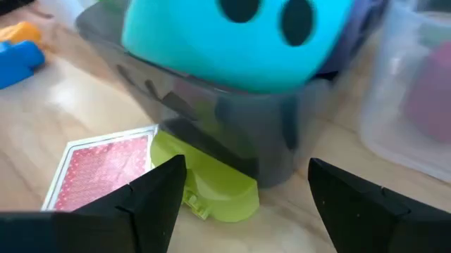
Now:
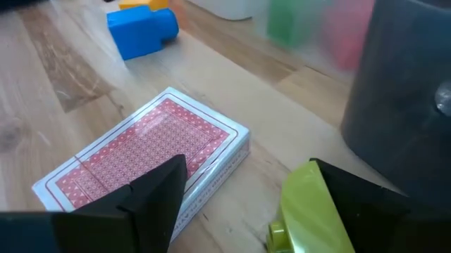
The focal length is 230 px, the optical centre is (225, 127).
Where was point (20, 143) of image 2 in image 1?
out of view
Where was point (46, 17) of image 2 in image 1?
out of view
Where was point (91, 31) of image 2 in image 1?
out of view
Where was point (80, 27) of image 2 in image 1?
out of view
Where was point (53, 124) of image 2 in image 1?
out of view
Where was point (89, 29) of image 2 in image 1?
out of view
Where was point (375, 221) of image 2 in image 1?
on the gripper
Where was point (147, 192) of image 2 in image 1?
on the gripper
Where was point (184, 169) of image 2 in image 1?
on the gripper
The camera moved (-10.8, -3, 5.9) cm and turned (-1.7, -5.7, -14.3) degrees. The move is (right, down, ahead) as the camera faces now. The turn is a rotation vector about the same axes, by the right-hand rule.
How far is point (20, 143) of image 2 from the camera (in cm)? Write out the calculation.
Same point in image 1: out of view, so can't triangulate
Depth by eye ≈ 12.3 cm
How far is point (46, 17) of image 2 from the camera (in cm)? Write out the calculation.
Same point in image 1: out of view, so can't triangulate
Depth by eye ≈ 21.1 cm
